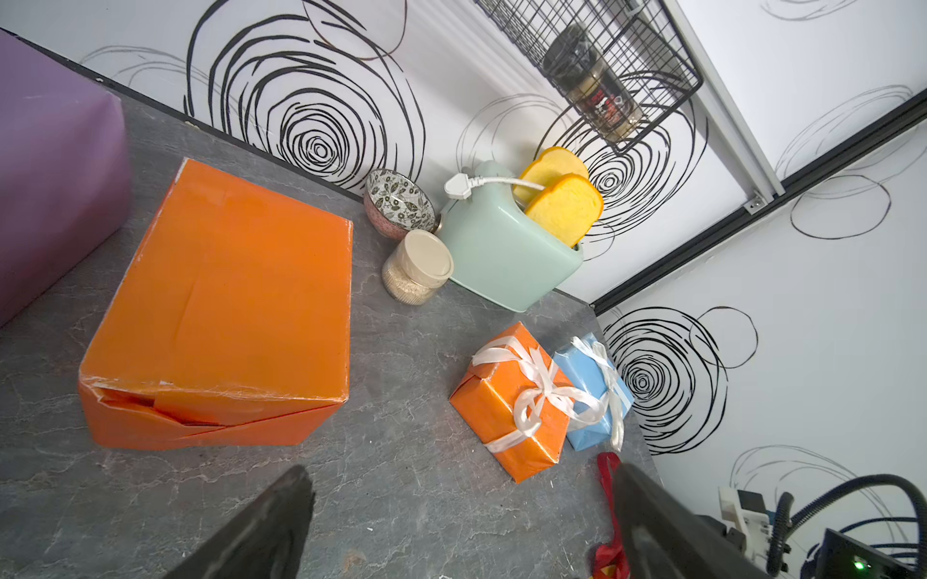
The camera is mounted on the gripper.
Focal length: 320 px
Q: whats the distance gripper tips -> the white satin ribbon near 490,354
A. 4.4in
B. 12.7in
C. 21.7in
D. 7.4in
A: B
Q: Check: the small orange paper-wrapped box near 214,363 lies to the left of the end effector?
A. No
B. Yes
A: B
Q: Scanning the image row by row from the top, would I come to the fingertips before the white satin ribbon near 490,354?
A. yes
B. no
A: B
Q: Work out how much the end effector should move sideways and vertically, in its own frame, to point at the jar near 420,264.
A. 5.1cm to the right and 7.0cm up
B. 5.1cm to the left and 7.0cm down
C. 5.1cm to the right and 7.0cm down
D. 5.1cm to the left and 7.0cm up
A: B
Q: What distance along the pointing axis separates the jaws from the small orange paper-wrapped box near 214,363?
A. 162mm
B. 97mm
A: B
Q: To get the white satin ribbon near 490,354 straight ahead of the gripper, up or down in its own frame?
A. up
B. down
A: B
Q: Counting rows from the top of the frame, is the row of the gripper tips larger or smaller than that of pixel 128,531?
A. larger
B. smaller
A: B
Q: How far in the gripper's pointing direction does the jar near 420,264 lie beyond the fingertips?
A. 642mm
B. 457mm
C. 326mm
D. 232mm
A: C
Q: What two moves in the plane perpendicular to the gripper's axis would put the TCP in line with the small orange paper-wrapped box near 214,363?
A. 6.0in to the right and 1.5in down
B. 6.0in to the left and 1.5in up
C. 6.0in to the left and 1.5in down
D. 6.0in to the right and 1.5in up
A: C
